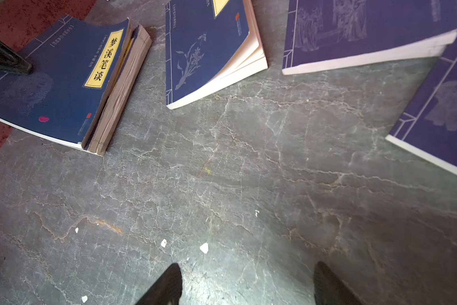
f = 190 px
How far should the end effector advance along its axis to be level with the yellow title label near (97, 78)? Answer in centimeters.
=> approximately 22.4 centimeters
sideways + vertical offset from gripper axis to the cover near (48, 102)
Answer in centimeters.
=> left: 27.4 centimeters, then up: 4.5 centimeters
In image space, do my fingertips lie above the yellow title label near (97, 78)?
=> no
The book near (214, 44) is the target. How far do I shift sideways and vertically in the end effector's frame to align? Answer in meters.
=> left: 0.039 meters, then up: 0.108 meters
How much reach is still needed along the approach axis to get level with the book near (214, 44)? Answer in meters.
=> approximately 0.192 meters
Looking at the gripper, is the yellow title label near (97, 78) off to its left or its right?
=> left
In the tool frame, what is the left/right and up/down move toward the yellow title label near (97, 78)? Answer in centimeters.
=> left: 20.9 centimeters, then up: 7.3 centimeters
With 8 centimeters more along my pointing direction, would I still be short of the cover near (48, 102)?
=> yes
